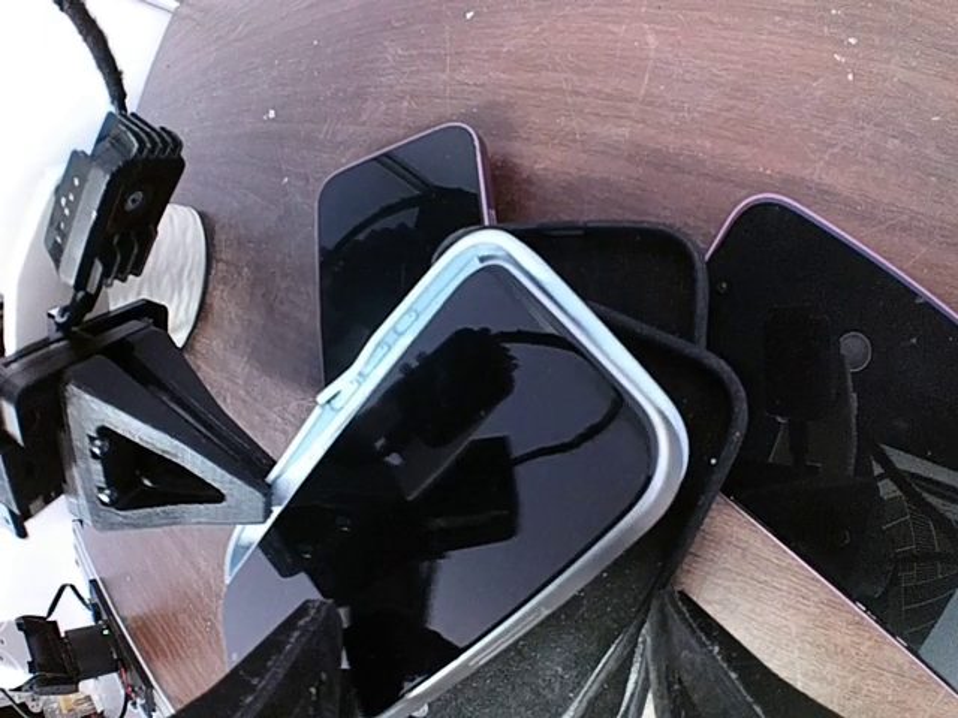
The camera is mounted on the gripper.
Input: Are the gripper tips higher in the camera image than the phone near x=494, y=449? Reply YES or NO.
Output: NO
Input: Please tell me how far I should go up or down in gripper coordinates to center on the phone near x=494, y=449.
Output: up: 2.8 cm
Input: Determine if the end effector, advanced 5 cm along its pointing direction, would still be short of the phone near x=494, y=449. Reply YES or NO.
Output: NO
